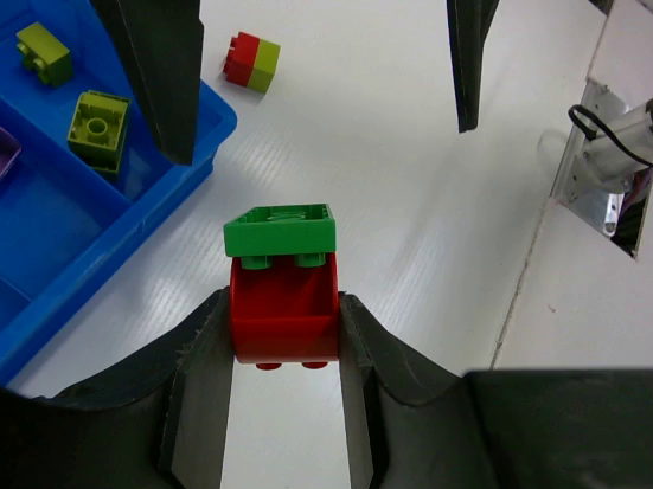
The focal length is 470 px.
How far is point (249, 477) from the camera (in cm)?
33.6
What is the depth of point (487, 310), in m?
0.444
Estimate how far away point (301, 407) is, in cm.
36.2
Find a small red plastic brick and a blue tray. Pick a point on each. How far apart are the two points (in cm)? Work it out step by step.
Small red plastic brick: at (244, 45), depth ≈ 39.6 cm
Blue tray: at (20, 249), depth ≈ 32.3 cm
Difference across the image ≈ 22.8 cm
Depth difference = 39.6 − 32.3 = 7.3 cm
Distance = √(difference across the image² + depth difference²) = √(22.8² + 7.3²) = 23.9 cm
